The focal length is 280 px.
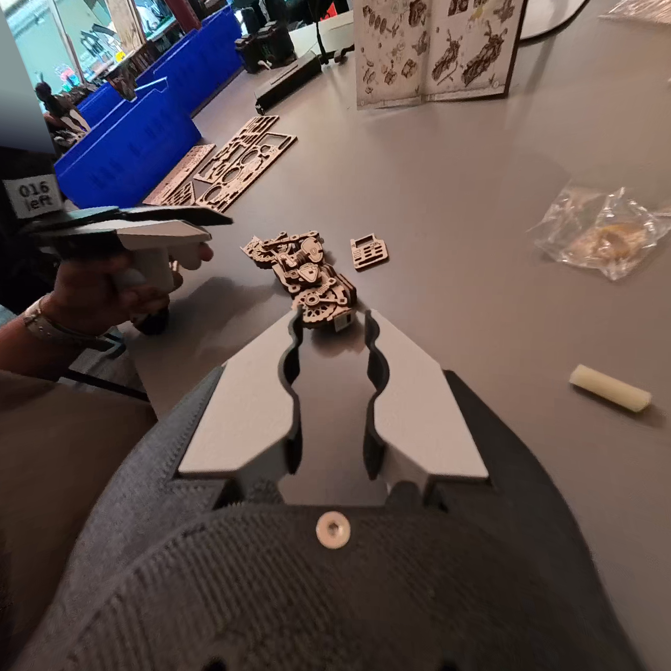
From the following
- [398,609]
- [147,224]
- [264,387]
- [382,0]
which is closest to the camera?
[398,609]

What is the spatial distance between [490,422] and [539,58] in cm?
37.8

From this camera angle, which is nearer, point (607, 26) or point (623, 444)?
point (623, 444)

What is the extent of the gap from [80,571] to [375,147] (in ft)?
1.22

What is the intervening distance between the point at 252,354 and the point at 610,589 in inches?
6.14

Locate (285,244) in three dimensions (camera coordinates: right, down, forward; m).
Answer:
(-0.045, -0.083, 0.257)

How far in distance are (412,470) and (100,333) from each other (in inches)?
14.25

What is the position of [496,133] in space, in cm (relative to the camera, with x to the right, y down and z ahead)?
(14.0, -17.5, 24.4)

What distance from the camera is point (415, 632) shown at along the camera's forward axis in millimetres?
39

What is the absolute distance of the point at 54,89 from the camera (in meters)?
3.69

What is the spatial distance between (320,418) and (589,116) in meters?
0.30

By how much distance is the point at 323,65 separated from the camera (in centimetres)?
51.5

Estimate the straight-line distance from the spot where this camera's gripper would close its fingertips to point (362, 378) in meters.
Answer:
0.06

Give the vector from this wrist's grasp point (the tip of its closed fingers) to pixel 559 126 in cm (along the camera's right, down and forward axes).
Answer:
(17.4, -14.8, 6.6)

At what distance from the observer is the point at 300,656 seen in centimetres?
3.7

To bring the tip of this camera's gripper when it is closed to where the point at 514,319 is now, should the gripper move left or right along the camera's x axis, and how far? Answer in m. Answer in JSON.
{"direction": "right", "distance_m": 0.104}

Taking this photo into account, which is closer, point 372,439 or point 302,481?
point 372,439

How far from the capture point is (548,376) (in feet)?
0.47

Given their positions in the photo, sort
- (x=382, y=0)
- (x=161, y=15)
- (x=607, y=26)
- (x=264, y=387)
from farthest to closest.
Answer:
(x=161, y=15)
(x=382, y=0)
(x=607, y=26)
(x=264, y=387)

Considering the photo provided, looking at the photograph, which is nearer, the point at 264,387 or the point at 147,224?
the point at 264,387

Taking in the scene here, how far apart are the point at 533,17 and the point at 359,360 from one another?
41.6 centimetres

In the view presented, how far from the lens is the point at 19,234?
228 millimetres

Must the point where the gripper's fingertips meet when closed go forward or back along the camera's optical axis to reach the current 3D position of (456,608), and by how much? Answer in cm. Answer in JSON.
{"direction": "back", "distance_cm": 11.1}

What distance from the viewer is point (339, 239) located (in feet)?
0.86

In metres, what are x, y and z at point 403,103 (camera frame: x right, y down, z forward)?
(0.078, -0.267, 0.324)

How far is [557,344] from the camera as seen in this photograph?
0.15 m

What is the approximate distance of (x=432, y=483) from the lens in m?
0.06
